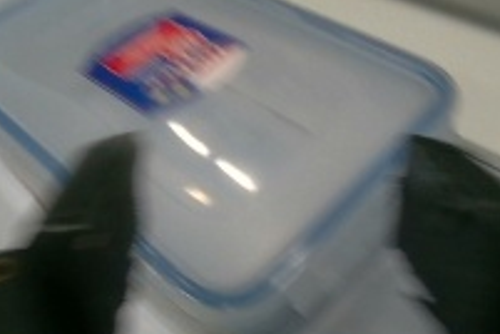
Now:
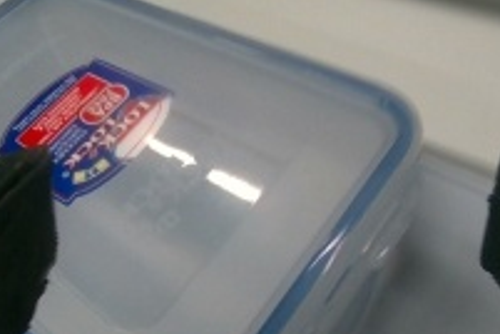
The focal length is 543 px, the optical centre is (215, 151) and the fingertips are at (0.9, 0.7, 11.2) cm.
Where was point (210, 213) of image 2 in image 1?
[278, 139]
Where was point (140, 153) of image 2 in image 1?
[220, 88]
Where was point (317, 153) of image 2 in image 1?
[368, 104]
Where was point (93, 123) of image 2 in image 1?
[174, 59]
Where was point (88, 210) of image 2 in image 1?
[173, 126]
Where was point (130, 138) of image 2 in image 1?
[209, 75]
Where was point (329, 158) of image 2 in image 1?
[378, 109]
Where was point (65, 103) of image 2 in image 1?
[147, 40]
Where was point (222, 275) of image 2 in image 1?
[286, 185]
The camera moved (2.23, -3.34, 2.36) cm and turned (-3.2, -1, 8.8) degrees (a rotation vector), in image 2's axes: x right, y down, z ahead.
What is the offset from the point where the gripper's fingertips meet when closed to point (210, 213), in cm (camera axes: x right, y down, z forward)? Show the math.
Match in image 1: (278, 139)
Lens distortion: small
With the camera's turn undone = (278, 139) rotated by (3.2, 1, -8.8) degrees = (283, 98)
Disparity in y = 98 − 213 = -115 px
Pixels from centre = 98 − 151 = -53 px
Depth = (focal length × move down − pixels from centre × move ahead) ÷ disparity = (543 × (-3.34) − (-53) × 2.36) ÷ (-115) = (-1813.62 − (-125.08)) ÷ (-115) = -1688.54 ÷ (-115) = 14.7 cm
Right of the camera = (x − centre x) × depth ÷ focal length = (210 − 215) × 14.7 ÷ 543 = -0.1 cm
Down from the camera = (y − centre y) × depth ÷ focal length = (213 − 151) × 14.7 ÷ 543 = 1.7 cm
Offset = (right, down, depth) − fingertips = (-0.1, 1.7, 14.7) − (0.9, 0.7, 11.2) = (-1.0, 1.0, 3.5) cm
Would the fingertips close on that exact spot? no
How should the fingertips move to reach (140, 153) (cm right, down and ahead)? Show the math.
Match in image 1: (220, 88)
Lens distortion: small
With the camera's turn undone = (220, 88) rotated by (3.2, 1, -8.8) degrees = (217, 56)
Disparity in y = 56 − 153 = -97 px
Pixels from centre = 56 − 151 = -95 px
Depth = (focal length × move down − pixels from centre × move ahead) ÷ disparity = (543 × (-3.34) − (-95) × 2.36) ÷ (-97) = (-1813.62 − (-224.2)) ÷ (-97) = -1589.42 ÷ (-97) = 16.4 cm
Right of the camera = (x − centre x) × depth ÷ focal length = (140 − 215) × 16.4 ÷ 543 = -2.3 cm
Down from the camera = (y − centre y) × depth ÷ focal length = (153 − 151) × 16.4 ÷ 543 = 0.1 cm
Offset = (right, down, depth) − fingertips = (-2.3, 0.1, 16.4) − (0.9, 0.7, 11.2) = (-3.2, -0.6, 5.2) cm
Would the fingertips close on that exact spot? no
